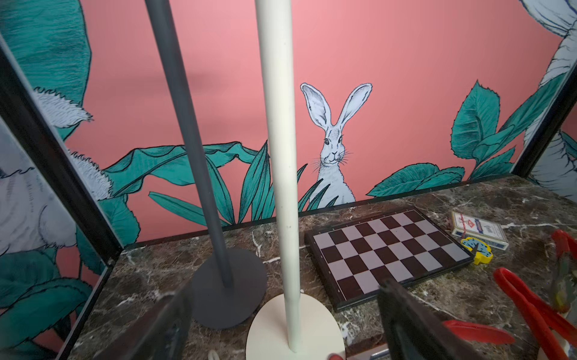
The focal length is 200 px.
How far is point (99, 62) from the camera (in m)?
0.32
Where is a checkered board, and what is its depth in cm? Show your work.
Pixel: (395, 245)
Endpoints: (378, 215), (403, 285)
Apparent span = √((403 − 378)² + (285 − 215)²) = 74 px
True span ≈ 14.6 cm
Distance = focal length × true span / apparent span = 200 × 14.6 / 74 = 39.5 cm
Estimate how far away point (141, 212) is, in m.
0.45
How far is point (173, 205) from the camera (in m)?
0.46
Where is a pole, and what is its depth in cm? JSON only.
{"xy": [279, 121], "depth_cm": 12.5}
